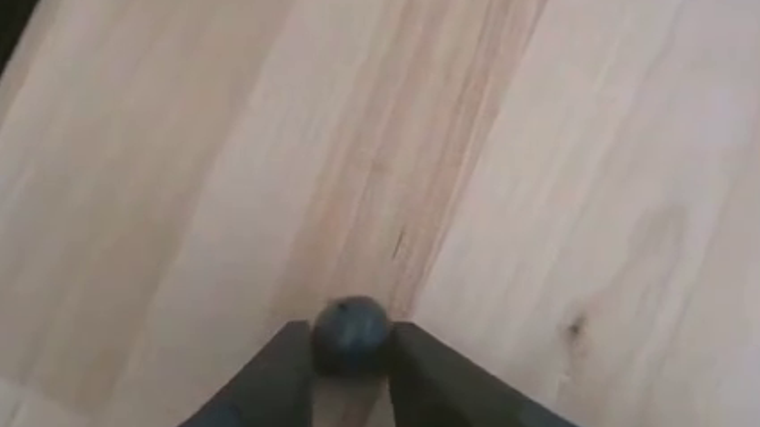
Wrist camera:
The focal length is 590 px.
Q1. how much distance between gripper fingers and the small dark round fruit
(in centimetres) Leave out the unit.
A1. 1.0

